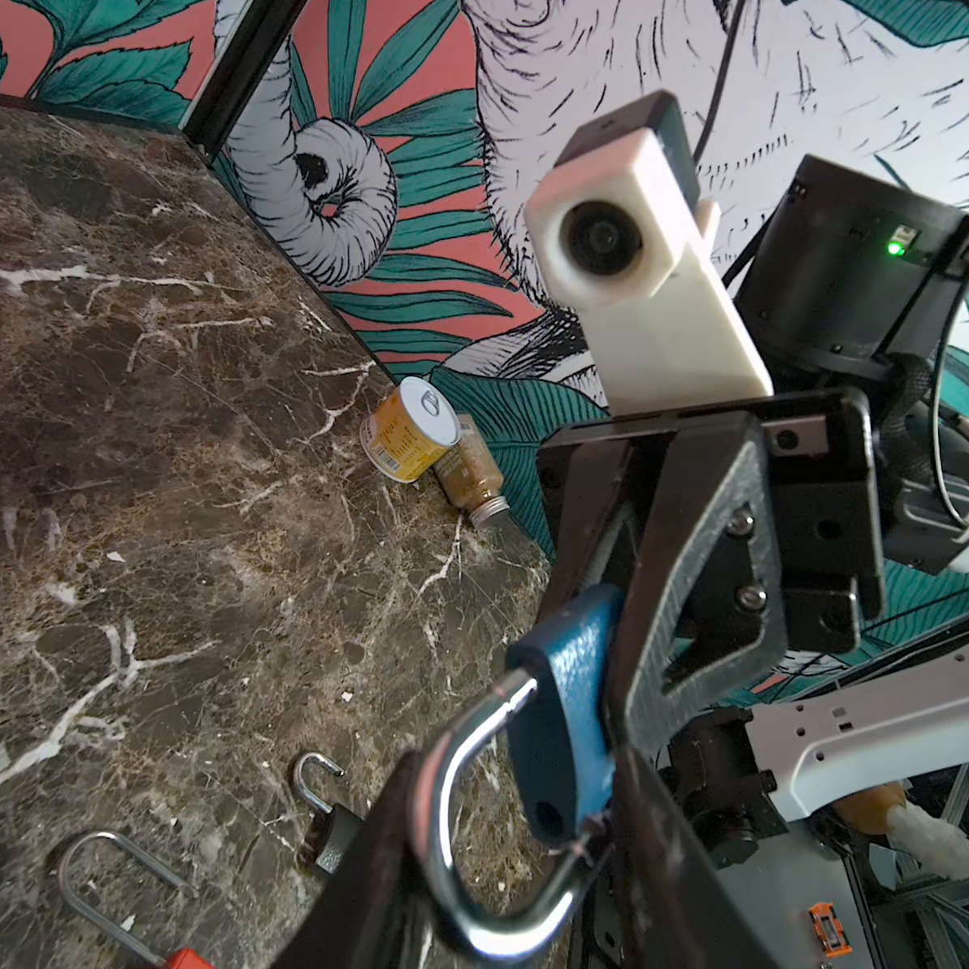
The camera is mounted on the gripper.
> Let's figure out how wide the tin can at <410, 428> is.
Approx. 3.6 in.
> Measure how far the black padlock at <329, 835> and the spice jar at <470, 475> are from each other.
Approx. 12.6 in.
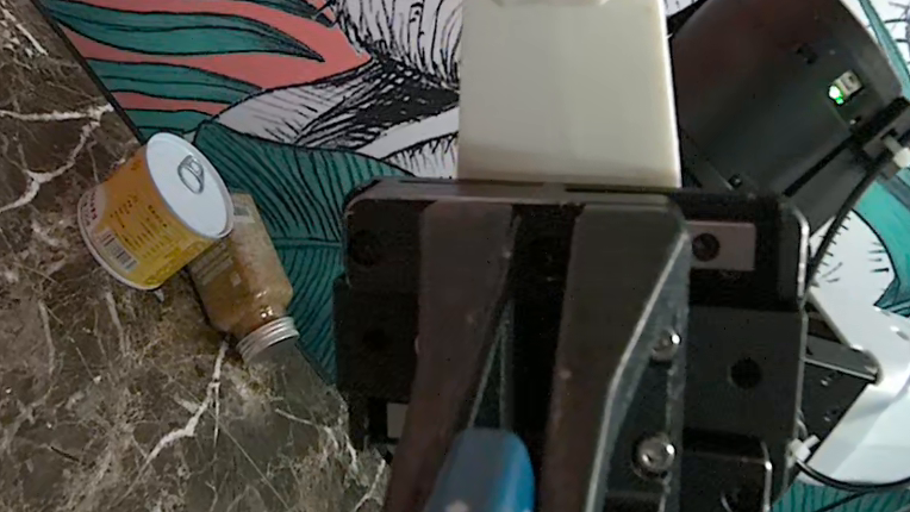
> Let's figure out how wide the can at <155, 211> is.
Approx. 3.6 in.
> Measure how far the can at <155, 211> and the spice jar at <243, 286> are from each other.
Approx. 3.5 in.
